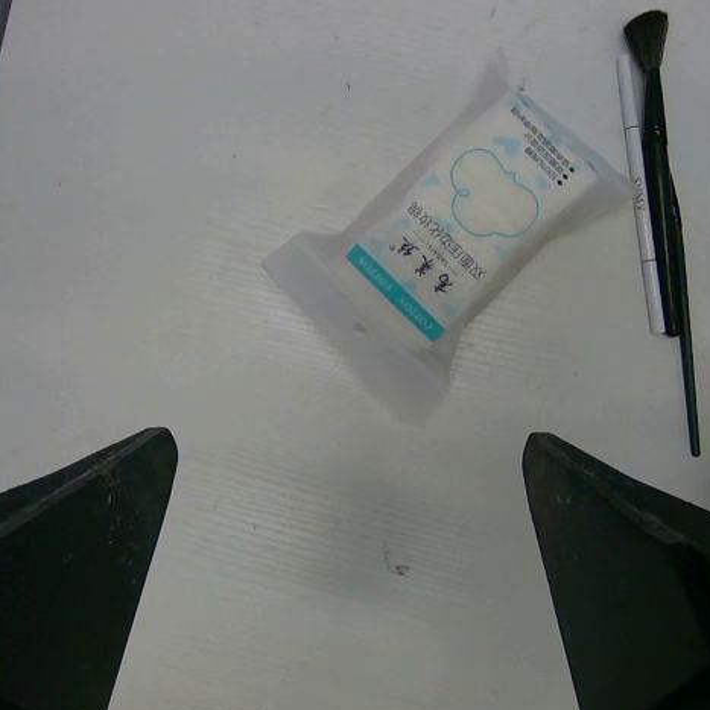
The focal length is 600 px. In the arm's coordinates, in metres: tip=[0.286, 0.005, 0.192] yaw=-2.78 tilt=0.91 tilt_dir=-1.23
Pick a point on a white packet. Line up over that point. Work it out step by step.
White packet: at (393, 288)
Spot straight below the gripper: (354, 413)
Gap right in the picture ~ 0.020 m
Gap up in the picture ~ 0.063 m
Picture right, in the arm's axes = (cos(yaw), sin(yaw)) = (cos(-2.78), sin(-2.78)) = (-0.935, -0.354)
Picture up, in the arm's axes = (-sin(yaw), cos(yaw)) = (0.354, -0.935)
Move = gap right * picture right + gap up * picture up = 0.020 * (-0.935, -0.354) + 0.063 * (0.354, -0.935) = (0.004, -0.066) m
Target = tip + move = (0.286, 0.005) + (0.004, -0.066) = (0.290, -0.061) m
Distance to move = sqrt(0.004**2 + (-0.066)**2) = 0.066 m
Already lined up (within 0.02 m)? 0.066 >= 0.02, so no
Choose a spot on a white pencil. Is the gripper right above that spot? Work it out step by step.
White pencil: at (625, 75)
Spot straight below the gripper: (354, 413)
Gap right in the picture ~ 0.148 m
Gap up in the picture ~ 0.185 m
Picture right, in the arm's axes = (cos(yaw), sin(yaw)) = (cos(-2.78), sin(-2.78)) = (-0.935, -0.354)
Picture up, in the arm's axes = (-sin(yaw), cos(yaw)) = (0.354, -0.935)
Move = gap right * picture right + gap up * picture up = 0.148 * (-0.935, -0.354) + 0.185 * (0.354, -0.935) = (-0.073, -0.225) m
Target = tip + move = (0.286, 0.005) + (-0.073, -0.225) = (0.213, -0.220) m
Distance to move = sqrt((-0.073)**2 + (-0.225)**2) = 0.237 m
Lined up (within 0.02 m)? 0.237 >= 0.02, so no
